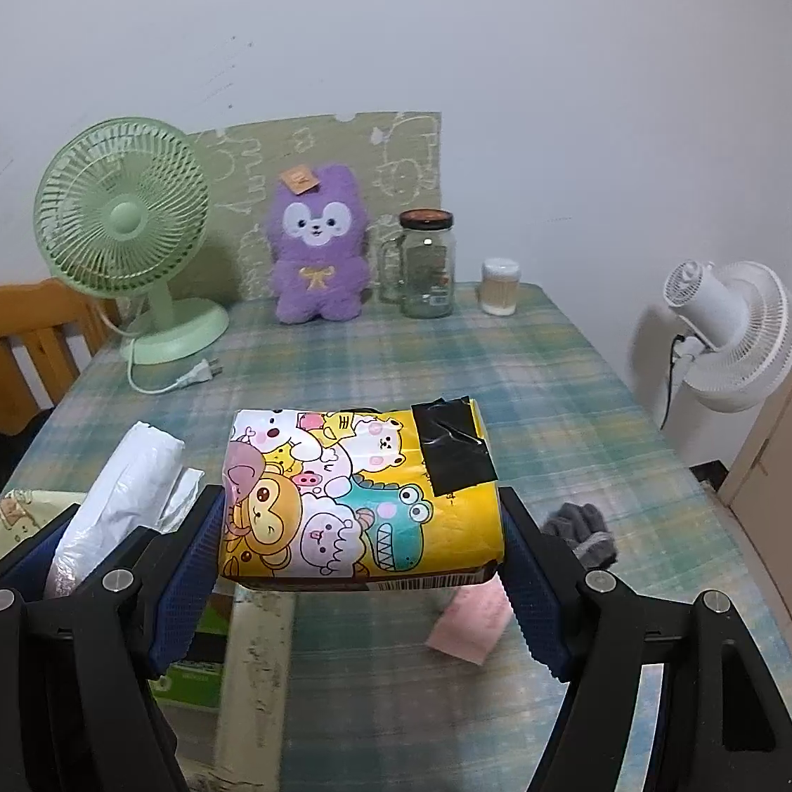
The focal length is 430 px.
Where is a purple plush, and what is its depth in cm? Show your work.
Location: (321, 273)
Endpoints: (271, 245), (363, 240)
Size in pixels = sqrt((363 - 271)**2 + (245 - 240)**2) = 92 px
Actual size ~ 12.5 cm
Distance = focal length * actual size / size in pixels = 430 * 12.5 / 92 = 58.4 cm
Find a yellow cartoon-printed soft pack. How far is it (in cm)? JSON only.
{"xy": [333, 499], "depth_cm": 10.4}
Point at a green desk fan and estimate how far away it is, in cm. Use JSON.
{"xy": [122, 201], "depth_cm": 38.0}
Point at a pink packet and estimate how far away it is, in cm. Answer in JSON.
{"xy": [466, 632], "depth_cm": 22.4}
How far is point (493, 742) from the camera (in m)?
0.172
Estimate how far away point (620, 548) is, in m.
0.268
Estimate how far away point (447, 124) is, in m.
0.536
